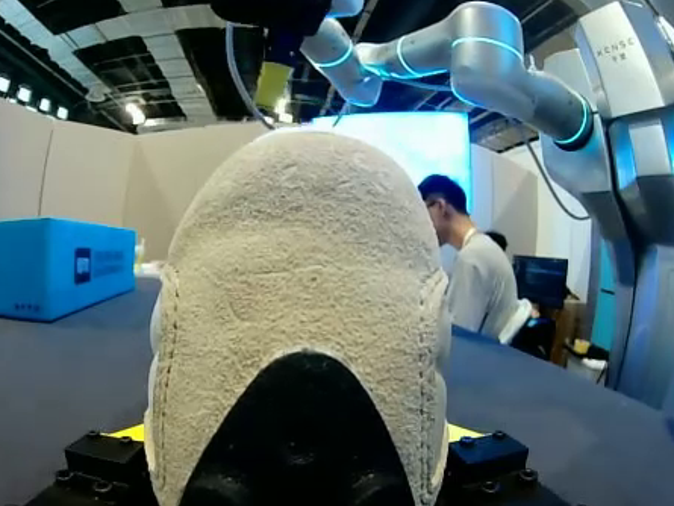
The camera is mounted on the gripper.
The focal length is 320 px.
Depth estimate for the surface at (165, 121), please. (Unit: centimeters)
488.0 cm
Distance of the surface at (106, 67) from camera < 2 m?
No
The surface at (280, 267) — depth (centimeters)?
6.4 cm
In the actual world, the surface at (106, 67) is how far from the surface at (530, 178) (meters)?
5.741 m
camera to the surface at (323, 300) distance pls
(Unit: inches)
2.5 in
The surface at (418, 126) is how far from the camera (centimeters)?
187.5 cm
